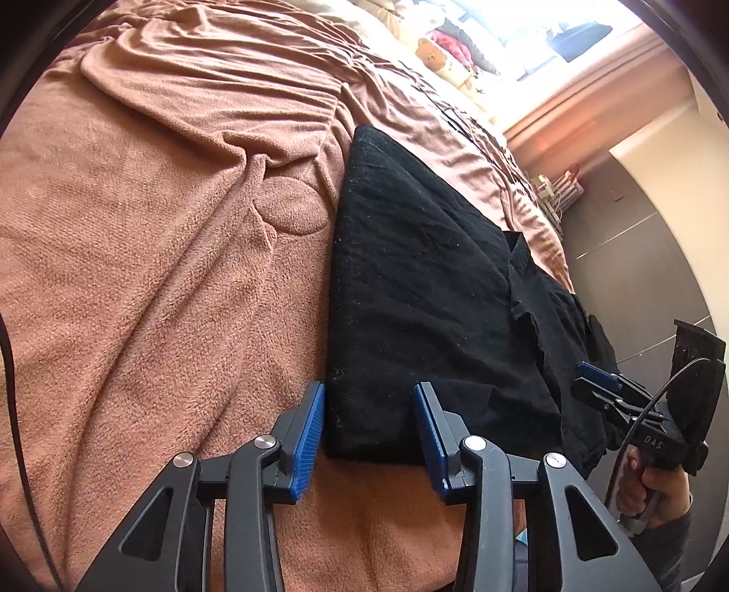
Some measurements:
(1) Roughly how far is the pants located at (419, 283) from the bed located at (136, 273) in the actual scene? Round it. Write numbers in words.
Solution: Sixteen centimetres
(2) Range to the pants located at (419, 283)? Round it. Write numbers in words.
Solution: Eighteen centimetres
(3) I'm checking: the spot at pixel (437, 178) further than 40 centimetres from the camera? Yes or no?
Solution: No
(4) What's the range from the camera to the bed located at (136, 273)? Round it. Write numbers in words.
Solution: Nine centimetres
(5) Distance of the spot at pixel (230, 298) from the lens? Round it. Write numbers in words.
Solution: Twelve centimetres
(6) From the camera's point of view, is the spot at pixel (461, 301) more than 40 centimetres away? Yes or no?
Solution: No
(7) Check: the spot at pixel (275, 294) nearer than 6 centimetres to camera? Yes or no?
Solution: No
